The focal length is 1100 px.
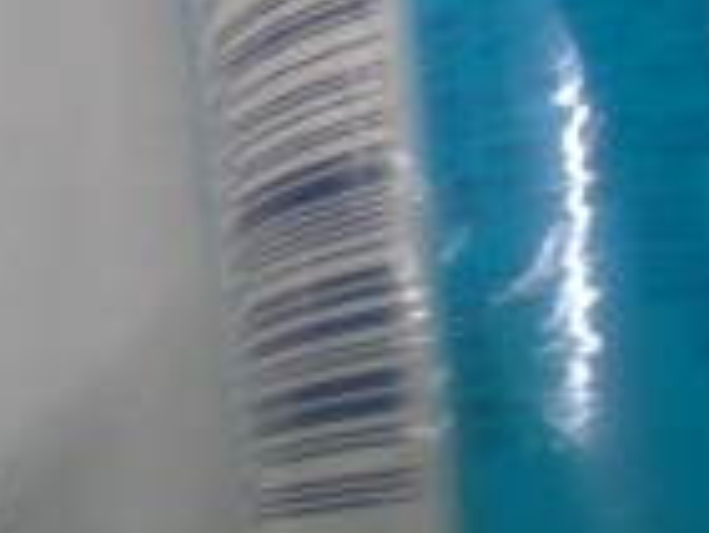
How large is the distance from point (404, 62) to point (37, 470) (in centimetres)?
6.7

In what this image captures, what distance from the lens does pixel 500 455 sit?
0.087 m

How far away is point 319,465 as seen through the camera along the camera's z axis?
0.085m

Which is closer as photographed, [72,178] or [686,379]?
[686,379]

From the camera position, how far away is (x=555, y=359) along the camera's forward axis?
0.089 metres

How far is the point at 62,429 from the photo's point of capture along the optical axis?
130 millimetres

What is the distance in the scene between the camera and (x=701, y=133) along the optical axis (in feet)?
0.319

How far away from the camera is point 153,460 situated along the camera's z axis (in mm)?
132

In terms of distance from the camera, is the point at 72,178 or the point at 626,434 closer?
the point at 626,434

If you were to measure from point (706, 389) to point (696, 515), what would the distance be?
0.010 m

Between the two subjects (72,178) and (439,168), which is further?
(72,178)

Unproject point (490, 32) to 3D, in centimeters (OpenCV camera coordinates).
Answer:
(1.2, -2.1, 9.7)

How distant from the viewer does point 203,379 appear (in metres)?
0.136

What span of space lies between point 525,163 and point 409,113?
0.011 meters

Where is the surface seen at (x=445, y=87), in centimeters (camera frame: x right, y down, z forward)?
(0.8, -1.6, 9.6)

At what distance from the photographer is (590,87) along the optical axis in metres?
0.095

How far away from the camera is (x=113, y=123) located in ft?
0.477

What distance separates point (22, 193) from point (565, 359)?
8.0 centimetres

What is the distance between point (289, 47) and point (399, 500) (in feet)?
0.141

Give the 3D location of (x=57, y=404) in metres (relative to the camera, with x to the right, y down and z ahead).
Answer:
(-0.036, 0.017, 0.131)
